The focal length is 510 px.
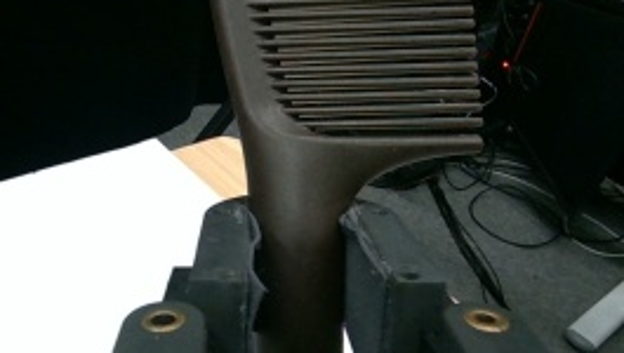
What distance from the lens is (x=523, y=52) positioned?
5.826 ft

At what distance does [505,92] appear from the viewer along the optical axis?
1857mm

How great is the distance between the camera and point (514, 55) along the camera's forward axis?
5.860 feet

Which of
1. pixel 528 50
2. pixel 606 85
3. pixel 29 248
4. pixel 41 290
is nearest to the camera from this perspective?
pixel 41 290

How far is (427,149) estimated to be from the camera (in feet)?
0.329

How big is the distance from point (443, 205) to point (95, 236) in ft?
4.488

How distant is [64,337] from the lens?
29.4cm

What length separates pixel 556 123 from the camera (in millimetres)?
1600

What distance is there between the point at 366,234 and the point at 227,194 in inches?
14.33

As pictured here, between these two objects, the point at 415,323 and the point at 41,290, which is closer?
the point at 415,323

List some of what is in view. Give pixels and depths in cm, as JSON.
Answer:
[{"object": "comb", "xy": [309, 165], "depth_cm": 9.6}]

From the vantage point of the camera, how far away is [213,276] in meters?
0.075

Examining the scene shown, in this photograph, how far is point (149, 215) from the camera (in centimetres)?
40.2

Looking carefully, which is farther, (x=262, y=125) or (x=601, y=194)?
(x=601, y=194)

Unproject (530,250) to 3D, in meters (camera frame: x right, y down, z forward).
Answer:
(0.624, 0.217, 1.538)

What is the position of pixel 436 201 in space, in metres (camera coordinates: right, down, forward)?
(0.386, 0.081, 1.662)

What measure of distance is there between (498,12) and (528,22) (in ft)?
0.340
